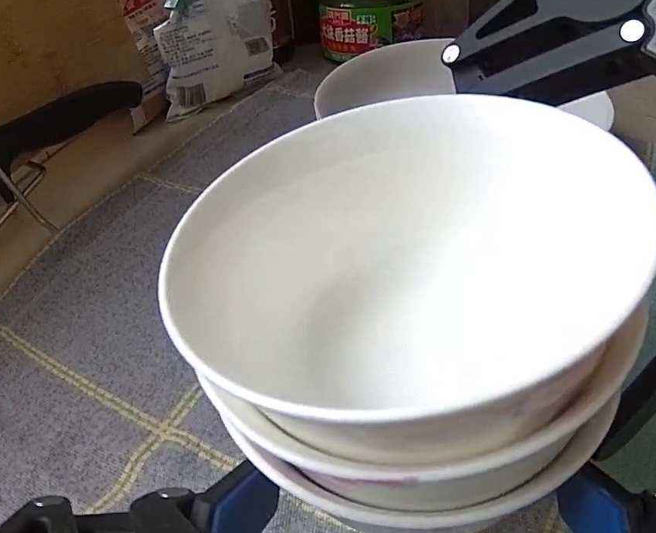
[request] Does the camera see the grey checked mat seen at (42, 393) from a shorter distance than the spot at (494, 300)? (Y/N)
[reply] N.
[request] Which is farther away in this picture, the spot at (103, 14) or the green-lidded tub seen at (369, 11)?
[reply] green-lidded tub seen at (369, 11)
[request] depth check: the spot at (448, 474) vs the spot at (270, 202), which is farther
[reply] spot at (270, 202)
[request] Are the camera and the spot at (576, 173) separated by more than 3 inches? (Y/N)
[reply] Y.
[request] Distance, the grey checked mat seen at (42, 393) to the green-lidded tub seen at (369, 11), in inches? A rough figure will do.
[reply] 15
